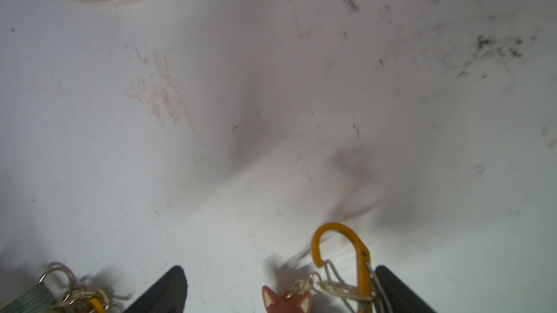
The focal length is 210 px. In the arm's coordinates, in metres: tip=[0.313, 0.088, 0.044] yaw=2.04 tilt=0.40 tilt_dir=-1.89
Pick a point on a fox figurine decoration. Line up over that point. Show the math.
Fox figurine decoration: at (288, 308)
Where the gripper would land: (294, 238)
Offset right in the picture ~ 0.001 m
Offset up in the picture ~ -0.029 m
Picture right, in the arm's axes = (cos(yaw), sin(yaw)) = (cos(2.04), sin(2.04)) = (-0.452, 0.892)
Picture up, in the arm's axes = (-sin(yaw), cos(yaw)) = (-0.892, -0.452)
Move = offset right * picture right + offset up * picture up = 0.001 * (-0.452, 0.892) + (-0.029) * (-0.892, -0.452) = (0.025, 0.014) m
New position = tip + move = (0.313, 0.088) + (0.025, 0.014) = (0.338, 0.102) m
Distance to move = sqrt(0.025**2 + 0.014**2) = 0.029 m
Lined up to begin with (within 0.02 m)? 0.029 >= 0.02, so no
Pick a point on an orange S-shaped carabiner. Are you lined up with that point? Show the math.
Orange S-shaped carabiner: at (364, 281)
Where the gripper would land: (294, 238)
Offset right in the picture ~ 0.038 m
Offset up in the picture ~ -0.010 m
Picture right, in the arm's axes = (cos(yaw), sin(yaw)) = (cos(2.04), sin(2.04)) = (-0.452, 0.892)
Picture up, in the arm's axes = (-sin(yaw), cos(yaw)) = (-0.892, -0.452)
Move = offset right * picture right + offset up * picture up = 0.038 * (-0.452, 0.892) + (-0.010) * (-0.892, -0.452) = (-0.008, 0.038) m
New position = tip + move = (0.313, 0.088) + (-0.008, 0.038) = (0.305, 0.126) m
Distance to move = sqrt((-0.008)**2 + 0.038**2) = 0.039 m
Lined up (within 0.02 m)? 0.039 >= 0.02, so no
